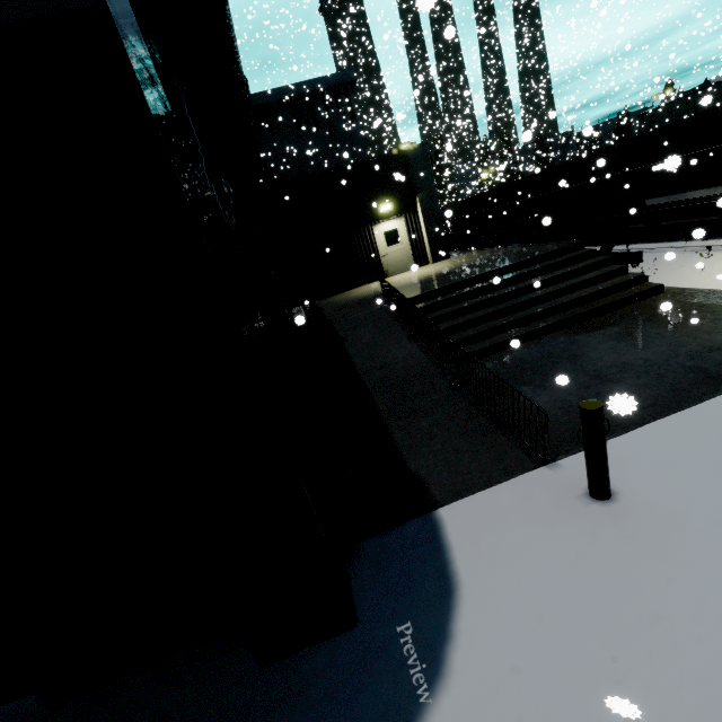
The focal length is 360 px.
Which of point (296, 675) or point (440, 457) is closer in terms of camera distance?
point (296, 675)

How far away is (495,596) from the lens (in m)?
3.34

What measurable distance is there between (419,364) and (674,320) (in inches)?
218

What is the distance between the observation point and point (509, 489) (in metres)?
4.50

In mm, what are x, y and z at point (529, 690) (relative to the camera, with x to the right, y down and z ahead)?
(1231, 2408, 2635)

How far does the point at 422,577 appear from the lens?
3717 millimetres

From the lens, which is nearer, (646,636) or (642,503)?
(646,636)

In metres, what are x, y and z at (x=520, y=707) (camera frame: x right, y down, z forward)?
(1.13, 2.45, 2.55)

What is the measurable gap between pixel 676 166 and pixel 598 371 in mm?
3402

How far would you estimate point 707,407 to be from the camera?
485 centimetres

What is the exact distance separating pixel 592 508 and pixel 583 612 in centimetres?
121

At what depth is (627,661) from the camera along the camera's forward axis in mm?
2629

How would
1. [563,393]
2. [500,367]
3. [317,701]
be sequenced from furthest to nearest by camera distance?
1. [500,367]
2. [563,393]
3. [317,701]

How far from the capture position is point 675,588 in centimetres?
297

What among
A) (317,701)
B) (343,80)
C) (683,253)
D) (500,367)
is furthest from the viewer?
(343,80)

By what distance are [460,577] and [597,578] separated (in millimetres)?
1198

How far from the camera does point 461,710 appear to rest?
8.66ft

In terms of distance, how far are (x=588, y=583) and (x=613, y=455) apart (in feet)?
6.35

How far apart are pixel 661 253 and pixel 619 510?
13933mm

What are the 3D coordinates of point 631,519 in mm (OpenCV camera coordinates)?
(2736, 1605, 3656)

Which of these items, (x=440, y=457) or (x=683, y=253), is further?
(x=683, y=253)

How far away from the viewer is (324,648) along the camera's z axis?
3.33m

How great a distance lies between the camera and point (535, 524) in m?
3.93
